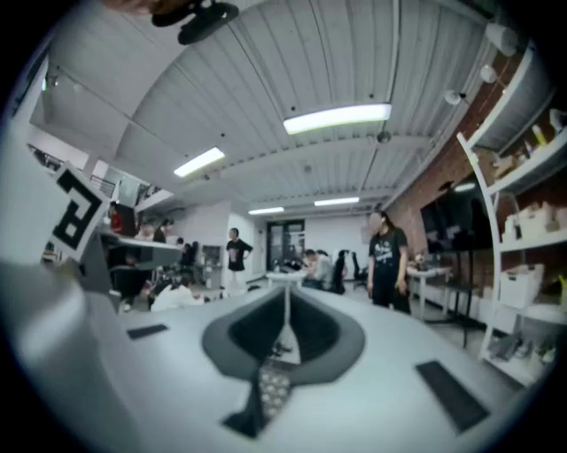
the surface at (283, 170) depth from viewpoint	2.8 meters
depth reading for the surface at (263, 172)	2.9 meters
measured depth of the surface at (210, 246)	3.6 meters
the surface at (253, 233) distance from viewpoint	5.1 meters
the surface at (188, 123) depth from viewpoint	1.4 meters
